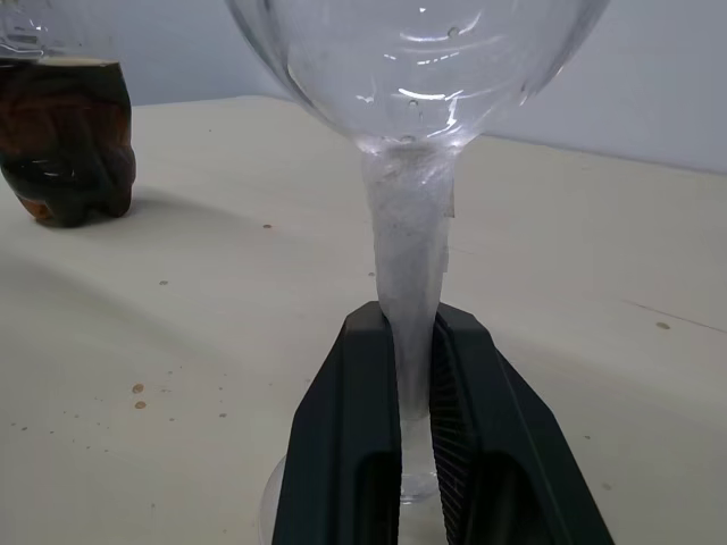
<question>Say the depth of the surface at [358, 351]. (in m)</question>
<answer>0.072 m</answer>
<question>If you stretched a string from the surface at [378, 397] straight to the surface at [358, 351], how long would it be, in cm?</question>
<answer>1.0 cm</answer>
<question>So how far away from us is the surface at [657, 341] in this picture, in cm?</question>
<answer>18.5 cm</answer>
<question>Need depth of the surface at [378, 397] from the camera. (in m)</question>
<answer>0.064 m</answer>
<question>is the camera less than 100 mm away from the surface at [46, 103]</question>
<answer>No</answer>
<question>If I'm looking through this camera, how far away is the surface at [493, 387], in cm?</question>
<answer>6.7 cm</answer>
